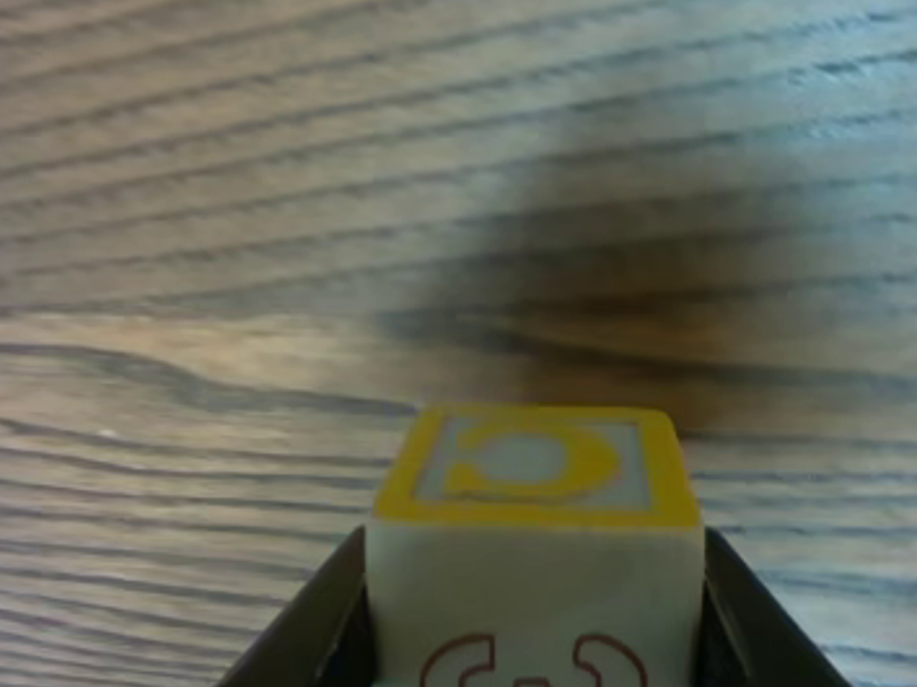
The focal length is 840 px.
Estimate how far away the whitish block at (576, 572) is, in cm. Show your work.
Physical span ≈ 3.0 cm
Endpoints: (369, 572), (703, 572)
Apparent span = 703 - 369 = 334 px
Distance from the camera = focal length * physical span / apparent span = 840 * 3.0 / 334 = 7.5 cm
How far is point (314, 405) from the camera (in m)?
0.14
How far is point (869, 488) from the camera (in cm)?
12.3
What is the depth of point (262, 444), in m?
0.14
